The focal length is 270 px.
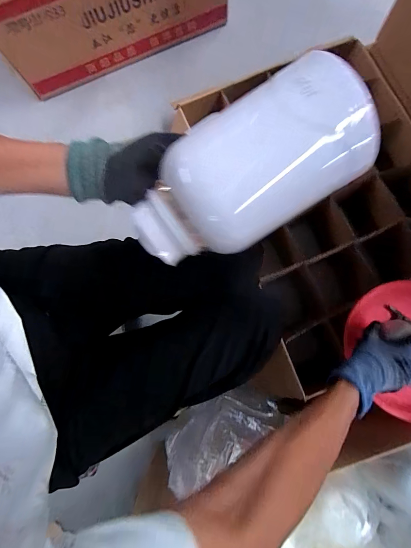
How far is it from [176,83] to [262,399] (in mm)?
1036

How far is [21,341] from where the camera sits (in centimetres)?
35.1

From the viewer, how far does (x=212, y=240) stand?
263mm

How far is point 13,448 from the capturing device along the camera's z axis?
0.228m

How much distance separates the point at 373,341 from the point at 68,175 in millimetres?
439

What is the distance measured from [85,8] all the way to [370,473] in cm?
123.1

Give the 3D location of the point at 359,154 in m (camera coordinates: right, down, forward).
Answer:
(0.145, -0.113, 0.238)

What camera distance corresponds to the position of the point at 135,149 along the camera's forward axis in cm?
28.5

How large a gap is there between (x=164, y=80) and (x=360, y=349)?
1.039 metres

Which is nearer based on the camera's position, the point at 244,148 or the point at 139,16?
the point at 244,148

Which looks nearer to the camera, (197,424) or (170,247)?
(170,247)

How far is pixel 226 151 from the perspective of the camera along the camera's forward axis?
241 mm

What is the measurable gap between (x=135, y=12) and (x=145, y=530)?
1091 mm

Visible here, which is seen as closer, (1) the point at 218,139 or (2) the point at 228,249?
(1) the point at 218,139

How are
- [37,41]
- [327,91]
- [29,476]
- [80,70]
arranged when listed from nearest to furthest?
[327,91], [29,476], [37,41], [80,70]

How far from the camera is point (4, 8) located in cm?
65.3

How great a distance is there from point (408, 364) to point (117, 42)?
1.081 metres

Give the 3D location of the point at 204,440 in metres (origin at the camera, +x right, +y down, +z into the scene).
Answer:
(0.004, 0.256, 0.442)

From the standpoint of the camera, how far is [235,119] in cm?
24.0

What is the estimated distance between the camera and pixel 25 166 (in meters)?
0.286

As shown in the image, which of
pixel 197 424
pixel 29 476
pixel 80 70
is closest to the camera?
pixel 29 476

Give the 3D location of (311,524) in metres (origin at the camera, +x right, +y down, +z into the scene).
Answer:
(0.161, 0.369, 0.414)

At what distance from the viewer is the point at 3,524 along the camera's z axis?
175 mm
